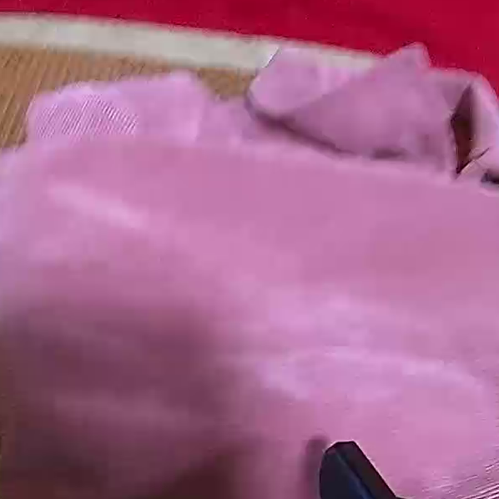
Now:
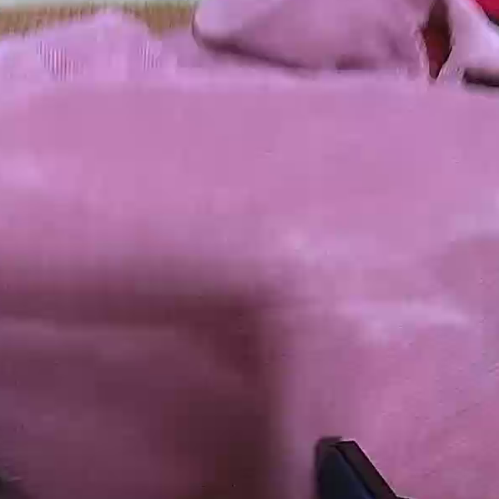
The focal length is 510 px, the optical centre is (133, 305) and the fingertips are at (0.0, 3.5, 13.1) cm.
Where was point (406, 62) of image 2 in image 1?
[435, 157]
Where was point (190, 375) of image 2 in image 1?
[236, 406]
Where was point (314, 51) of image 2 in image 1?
[357, 139]
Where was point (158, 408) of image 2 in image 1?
[212, 426]
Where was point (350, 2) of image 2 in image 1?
[393, 98]
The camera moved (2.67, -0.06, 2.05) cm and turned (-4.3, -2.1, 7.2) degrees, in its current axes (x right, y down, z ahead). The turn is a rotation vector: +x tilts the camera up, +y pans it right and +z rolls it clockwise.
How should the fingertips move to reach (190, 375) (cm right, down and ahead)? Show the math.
Match in image 1: (236, 406)
Lens distortion: small
Without the rotation = (236, 406) rotated by (4.3, 2.1, -7.2) degrees = (264, 353)
Shift in x = 264 - 190 = 74 px
Pixels from centre = 264 - 133 = 131 px
Depth = (focal length * move right - pixels from centre * move ahead) / shift = (510 * 2.67 - 131 * 2.05) / 74 = (1361.7 - 268.55) / 74 = 1093.15 / 74 = 14.8 cm
Right of the camera = (x - centre x) * depth / focal length = (190 - 133) * 14.8 / 510 = 1.7 cm
Down from the camera = (y - centre y) * depth / focal length = (375 - 305) * 14.8 / 510 = 2.0 cm
From the fingertips = (right, down, depth) - fingertips = (1.7, 2.0, 14.8) - (0.0, 3.5, 13.1) = (1.7, -1.5, 1.7) cm
Between the fingers? no
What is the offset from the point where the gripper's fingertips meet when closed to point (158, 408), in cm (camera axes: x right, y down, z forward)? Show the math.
Match in image 1: (212, 426)
Lens distortion: small
Without the rotation = (212, 426) rotated by (4.3, 2.1, -7.2) degrees = (242, 375)
Shift in x = 242 - 158 = 84 px
Pixels from centre = 242 - 133 = 109 px
Depth = (focal length * move right - pixels from centre * move ahead) / shift = (510 * 2.67 - 109 * 2.05) / 84 = (1361.7 - 223.45) / 84 = 1138.25 / 84 = 13.6 cm
Right of the camera = (x - centre x) * depth / focal length = (158 - 133) * 13.6 / 510 = 0.7 cm
Down from the camera = (y - centre y) * depth / focal length = (408 - 305) * 13.6 / 510 = 2.7 cm
From the fingertips = (right, down, depth) - fingertips = (0.7, 2.7, 13.6) - (0.0, 3.5, 13.1) = (0.7, -0.8, 0.5) cm
Between the fingers? maybe
